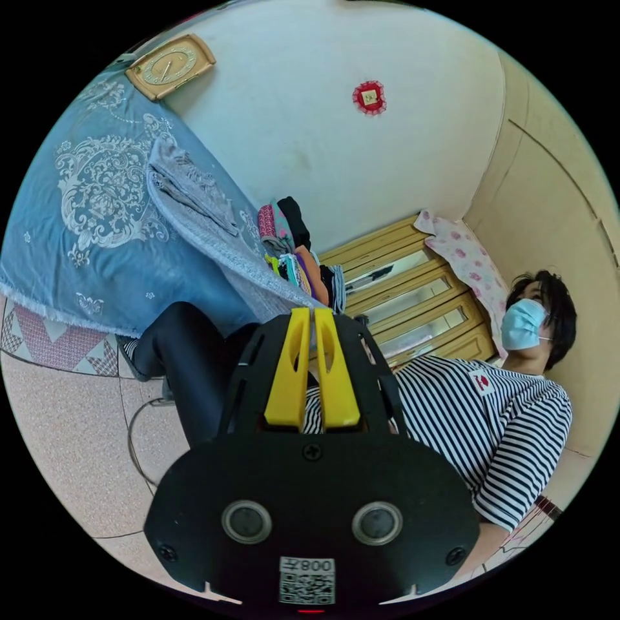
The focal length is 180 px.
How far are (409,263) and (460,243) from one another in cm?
76.6

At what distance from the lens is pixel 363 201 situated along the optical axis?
1685mm

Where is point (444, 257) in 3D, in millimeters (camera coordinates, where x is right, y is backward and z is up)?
(1538, -1704, 673)

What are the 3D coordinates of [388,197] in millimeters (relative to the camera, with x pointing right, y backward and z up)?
(864, -1683, 1331)

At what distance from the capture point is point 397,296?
1912mm

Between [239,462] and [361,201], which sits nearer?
[239,462]

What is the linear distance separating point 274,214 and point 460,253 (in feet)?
6.877

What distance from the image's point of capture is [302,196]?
4.753 feet

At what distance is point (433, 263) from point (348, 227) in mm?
1119

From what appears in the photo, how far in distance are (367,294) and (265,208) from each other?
1405mm

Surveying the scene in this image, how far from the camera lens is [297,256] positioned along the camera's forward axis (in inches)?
46.24

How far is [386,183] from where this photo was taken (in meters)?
1.488

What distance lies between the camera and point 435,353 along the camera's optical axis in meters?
1.619

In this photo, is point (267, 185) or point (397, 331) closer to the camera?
point (267, 185)

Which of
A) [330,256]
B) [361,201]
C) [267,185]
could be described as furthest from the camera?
[330,256]

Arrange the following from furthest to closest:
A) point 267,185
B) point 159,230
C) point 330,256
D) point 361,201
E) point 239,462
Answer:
point 330,256 → point 361,201 → point 267,185 → point 159,230 → point 239,462

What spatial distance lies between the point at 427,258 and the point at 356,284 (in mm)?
945

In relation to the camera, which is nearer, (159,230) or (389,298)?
(159,230)

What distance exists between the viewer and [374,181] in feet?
4.752

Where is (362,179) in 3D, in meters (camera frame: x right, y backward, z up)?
(0.488, -1.415, 1.300)

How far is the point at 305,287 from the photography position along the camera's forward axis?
42.68 inches

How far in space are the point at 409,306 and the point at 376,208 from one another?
1190 mm

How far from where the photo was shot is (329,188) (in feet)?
4.715
